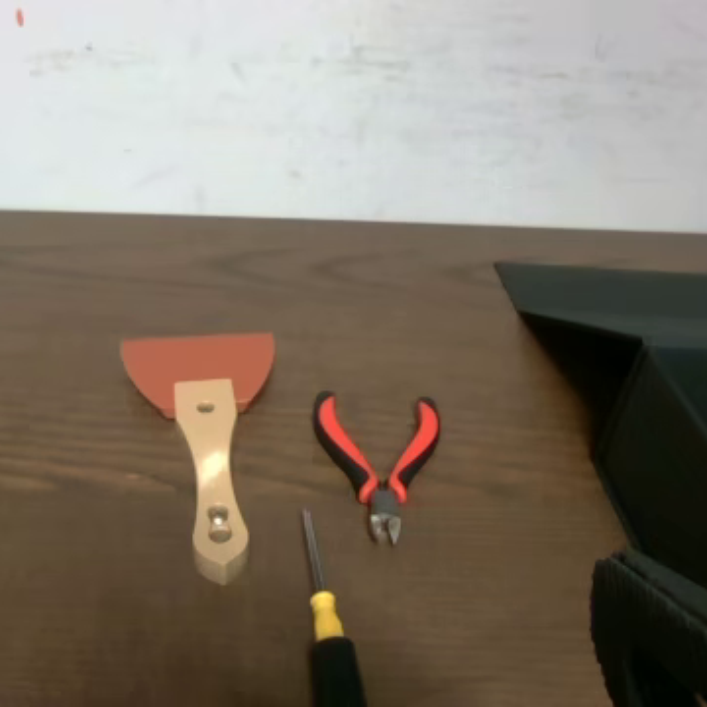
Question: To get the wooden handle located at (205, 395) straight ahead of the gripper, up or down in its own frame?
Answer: down

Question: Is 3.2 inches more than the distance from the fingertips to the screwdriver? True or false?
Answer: false

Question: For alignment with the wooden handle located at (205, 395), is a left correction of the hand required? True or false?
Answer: true

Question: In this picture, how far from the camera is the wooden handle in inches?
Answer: roughly 14 inches

